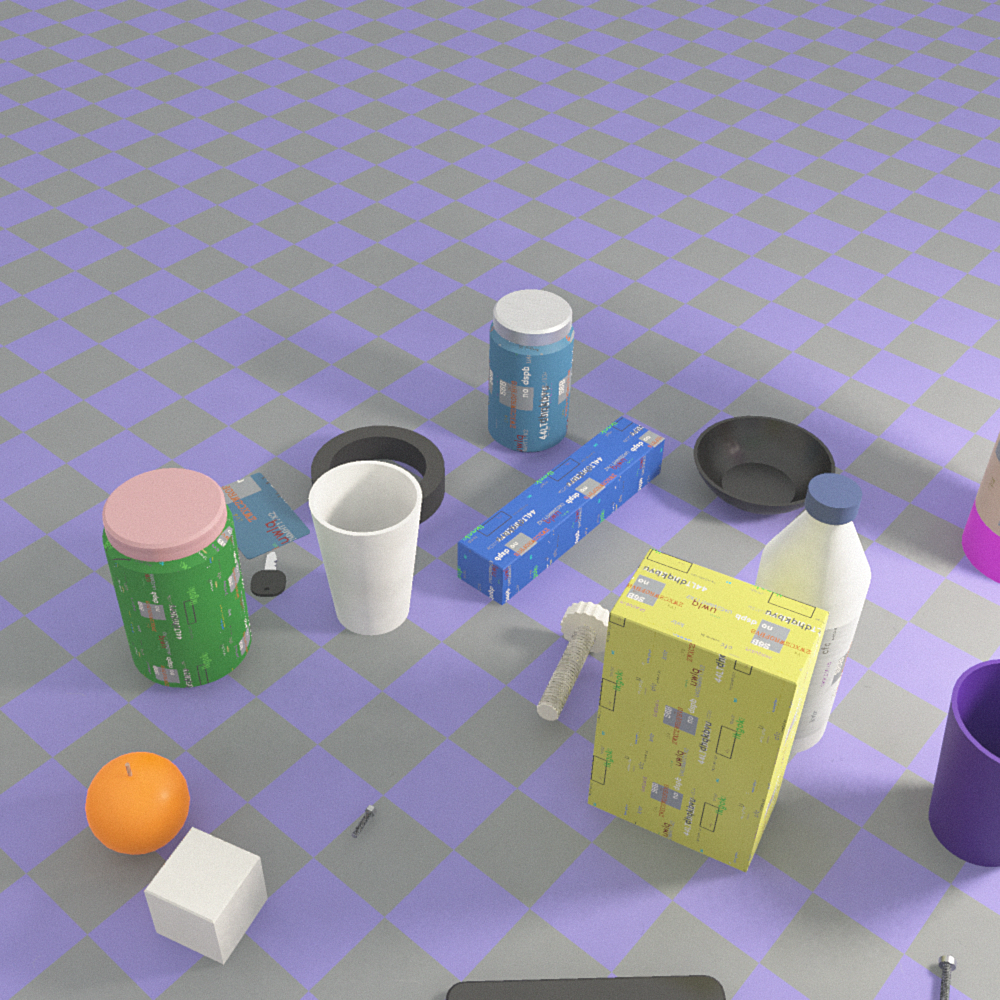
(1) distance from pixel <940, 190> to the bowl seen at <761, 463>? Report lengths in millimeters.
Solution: 552 millimetres
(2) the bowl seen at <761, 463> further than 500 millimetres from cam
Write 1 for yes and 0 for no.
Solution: 1
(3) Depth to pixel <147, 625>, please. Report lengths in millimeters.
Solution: 816 millimetres
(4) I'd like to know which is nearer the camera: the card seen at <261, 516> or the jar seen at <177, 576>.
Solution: the jar
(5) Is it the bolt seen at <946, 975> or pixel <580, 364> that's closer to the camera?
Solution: the bolt seen at <946, 975>
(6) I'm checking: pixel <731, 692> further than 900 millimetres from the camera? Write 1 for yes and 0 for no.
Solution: 0
